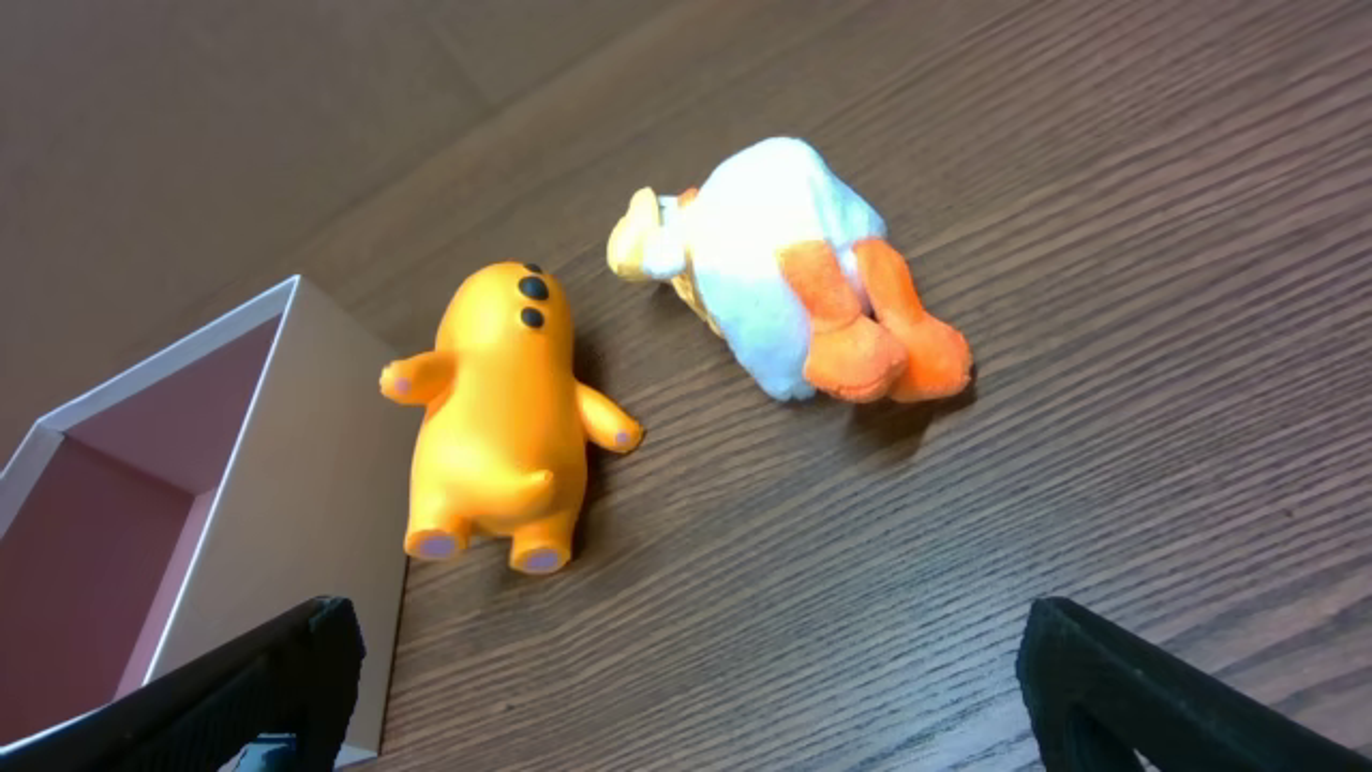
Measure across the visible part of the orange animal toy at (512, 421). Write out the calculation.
Actual size ≈ 13.1 cm
Edges: (489, 267), (536, 570)
Size in pixels = √((536 − 489)² + (570 − 267)²) = 307 px
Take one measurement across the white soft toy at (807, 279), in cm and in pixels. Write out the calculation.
Actual size ≈ 7.1 cm
Edges: (741, 364), (867, 204)
Size in pixels = √((867 − 741)² + (364 − 204)²) = 204 px
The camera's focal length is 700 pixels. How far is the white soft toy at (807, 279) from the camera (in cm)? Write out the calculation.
Depth = focal length × actual size ÷ size in pixels = 700 × 7.1 ÷ 204 = 24.4 cm
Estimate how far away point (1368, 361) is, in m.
0.191
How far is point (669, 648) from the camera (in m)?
0.235
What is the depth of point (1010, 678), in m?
0.186
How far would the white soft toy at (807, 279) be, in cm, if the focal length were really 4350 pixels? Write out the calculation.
Depth = focal length × actual size ÷ size in pixels = 4350 × 7.1 ÷ 204 = 151.4 cm
